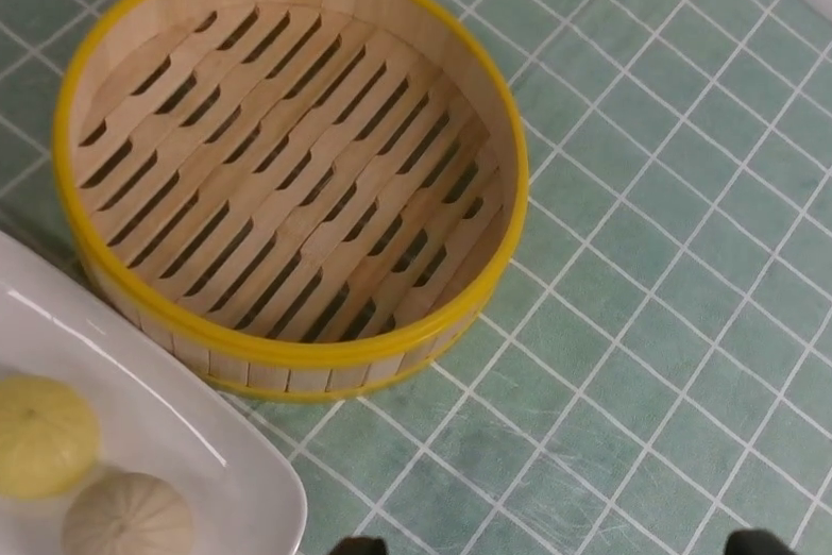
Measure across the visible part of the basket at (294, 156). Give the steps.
Real span ≈ 21.5 cm
Edges: (57, 178), (527, 178)
Span in the image = 527 − 57 = 470 px
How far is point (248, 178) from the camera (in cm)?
49.0
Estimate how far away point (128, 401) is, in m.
0.452
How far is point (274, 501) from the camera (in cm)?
44.4
